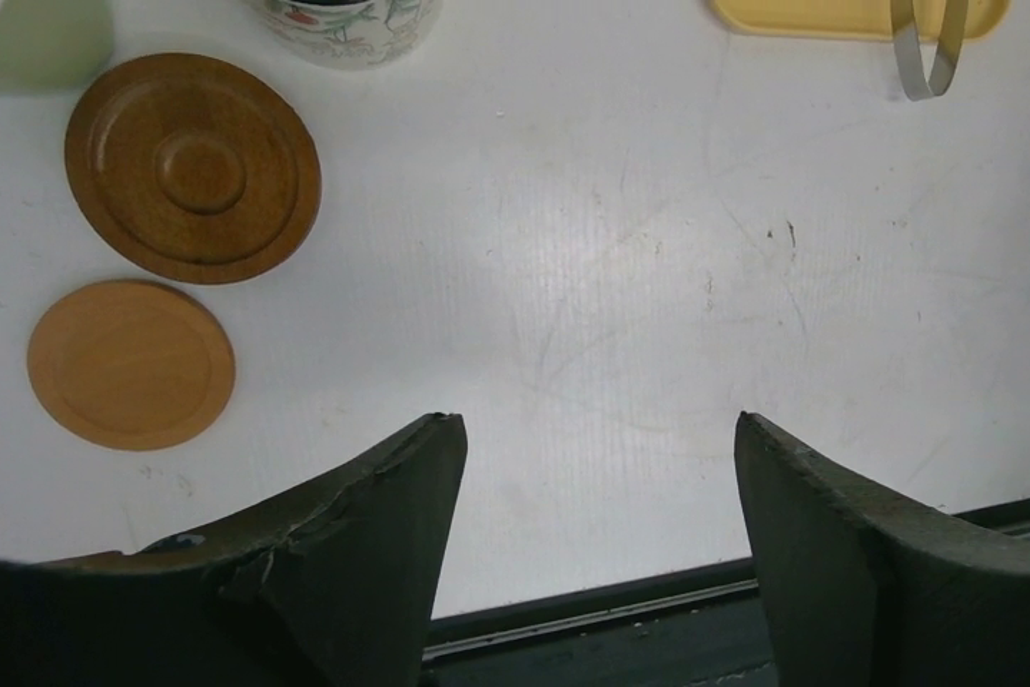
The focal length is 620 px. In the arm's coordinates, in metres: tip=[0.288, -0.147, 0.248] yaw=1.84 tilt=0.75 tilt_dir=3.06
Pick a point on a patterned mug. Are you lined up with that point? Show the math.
Patterned mug: pixel (342, 35)
Where the gripper would land if lowered vertically: (483, 312)
Gap right in the image ≈ -0.063 m
Gap up in the image ≈ 0.128 m
Image right, in the arm's axes = (cos(yaw), sin(yaw)) = (cos(1.84), sin(1.84)) = (-0.266, 0.964)
Image up, in the arm's axes = (-sin(yaw), cos(yaw)) = (-0.964, -0.266)
Move = gap right × image right + gap up × image up = -0.063 × (-0.266, 0.964) + 0.128 × (-0.964, -0.266) = (-0.107, -0.095) m
Target = tip + move = (0.288, -0.147) + (-0.107, -0.095) = (0.181, -0.242) m
Distance to move = √((-0.107)² + (-0.095)²) = 0.143 m
Lined up (within 0.02 m)? 0.143 ≥ 0.02, so no
